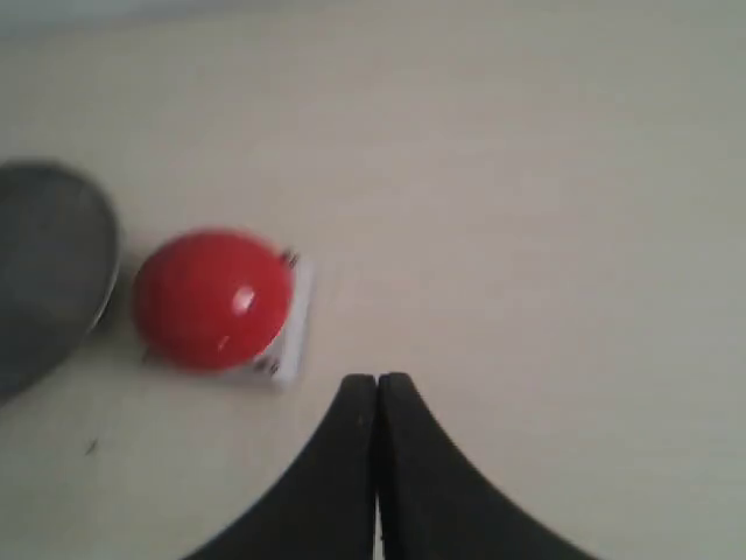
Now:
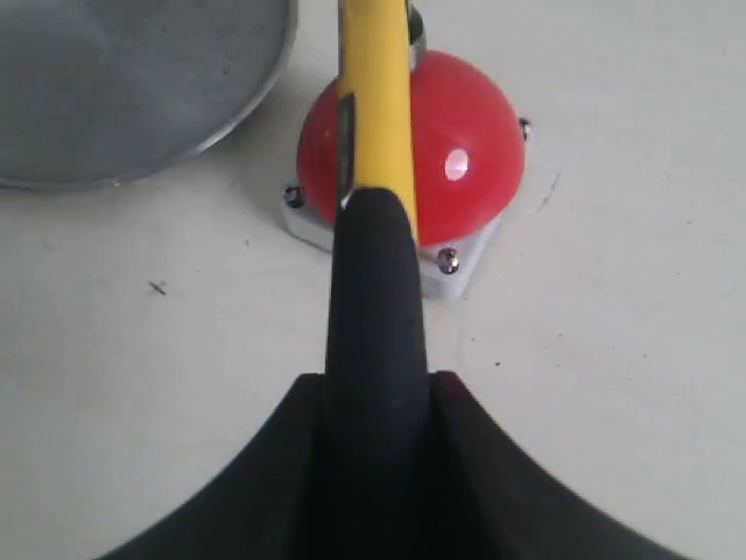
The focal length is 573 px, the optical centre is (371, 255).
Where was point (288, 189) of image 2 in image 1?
[148, 348]
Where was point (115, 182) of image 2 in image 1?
[26, 385]
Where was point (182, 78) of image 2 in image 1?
[57, 281]
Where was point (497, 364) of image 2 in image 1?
hidden
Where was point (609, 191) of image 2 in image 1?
[380, 259]
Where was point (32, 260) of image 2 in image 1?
out of view
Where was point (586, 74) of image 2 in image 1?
[348, 172]
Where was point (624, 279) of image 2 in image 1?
[401, 322]
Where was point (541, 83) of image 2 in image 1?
[318, 191]
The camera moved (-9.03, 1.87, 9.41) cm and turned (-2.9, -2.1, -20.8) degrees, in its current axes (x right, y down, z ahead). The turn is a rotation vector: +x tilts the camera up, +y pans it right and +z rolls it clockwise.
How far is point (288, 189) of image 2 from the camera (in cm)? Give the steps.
Match in image 1: (148, 348)
Lens distortion: small
Without the rotation = (148, 348) rotated by (2.9, 2.1, 20.8) degrees = (159, 238)
Parallax in x = 159 - 288 = -129 px
Pixels from centre = 159 - 371 = -212 px
Depth = (focal length * move right - pixels from centre * move ahead) / parallax = (573 * (-9.03) - (-212) * 9.41) / (-129) = (-5174.19 - (-1994.92)) / (-129) = -3179.27 / (-129) = 24.6 cm
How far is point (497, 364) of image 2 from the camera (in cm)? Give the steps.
Match in image 1: hidden, so can't triangulate
Estimated depth: about 23.5 cm
